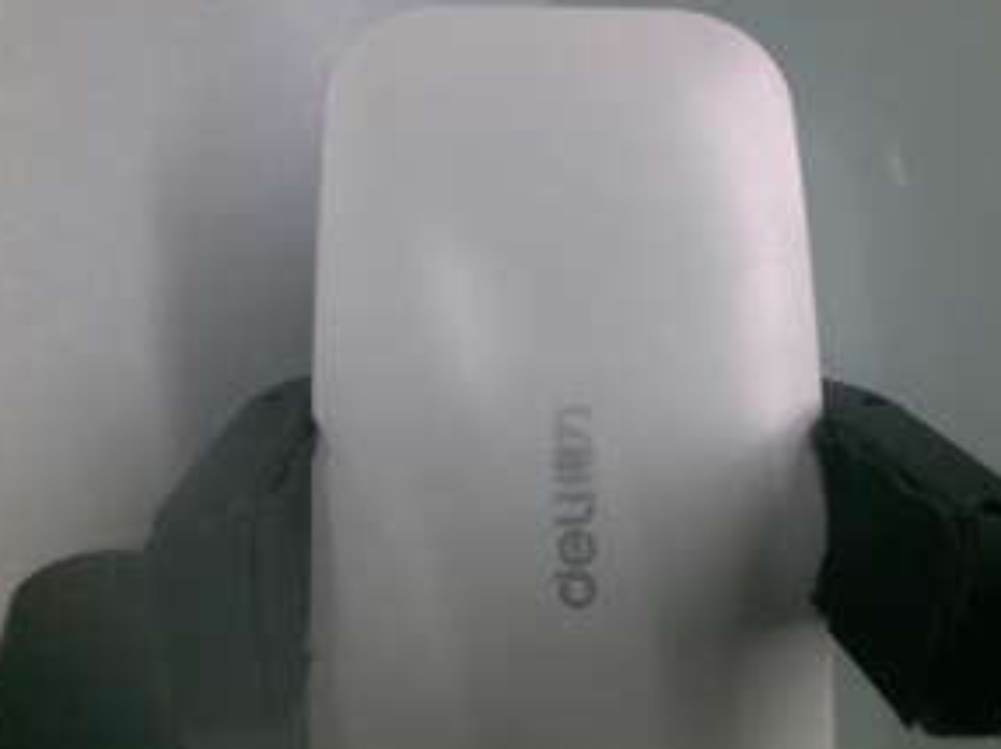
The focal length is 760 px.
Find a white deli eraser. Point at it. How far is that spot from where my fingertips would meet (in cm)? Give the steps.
Where the fingertips would meet: at (552, 425), depth ≈ 11.2 cm
White deli eraser: at (572, 638), depth ≈ 7.3 cm
Forward = object depth − fingertip depth = 7.3 − 11.2 = -3.9 cm
Right of the fingertips ≈ -0.1 cm
Down from the fingertips ≈ 1.8 cm
Total distance = √(forward² + right² + down²) = √((-3.9)² + (-0.1)² + 1.8²) = 4.3 cm
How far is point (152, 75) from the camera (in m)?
0.14
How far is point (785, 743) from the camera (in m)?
0.07
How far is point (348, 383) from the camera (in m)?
0.08
